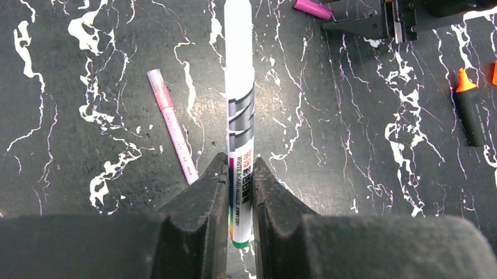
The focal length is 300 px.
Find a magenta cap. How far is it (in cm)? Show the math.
Pixel: (312, 8)
Opposite edges: (295, 2), (332, 15)
Size in pixels = sqrt((332 - 295)**2 + (15 - 2)**2) = 39 px
Actual size ~ 4.5 cm
Depth = focal length * actual size / size in pixels = 300 * 4.5 / 39 = 34.6 cm
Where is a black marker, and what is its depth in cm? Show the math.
Pixel: (470, 112)
Opposite edges: (461, 68), (475, 146)
Size in pixels = sqrt((475 - 461)**2 + (146 - 68)**2) = 79 px
Actual size ~ 9.9 cm
Depth = focal length * actual size / size in pixels = 300 * 9.9 / 79 = 37.6 cm
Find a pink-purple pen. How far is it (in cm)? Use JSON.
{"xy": [173, 126], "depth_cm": 28.7}
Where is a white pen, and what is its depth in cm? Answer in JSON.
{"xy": [240, 95], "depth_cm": 10.0}
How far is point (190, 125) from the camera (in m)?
0.300
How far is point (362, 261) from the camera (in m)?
0.031
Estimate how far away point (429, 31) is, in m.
0.375
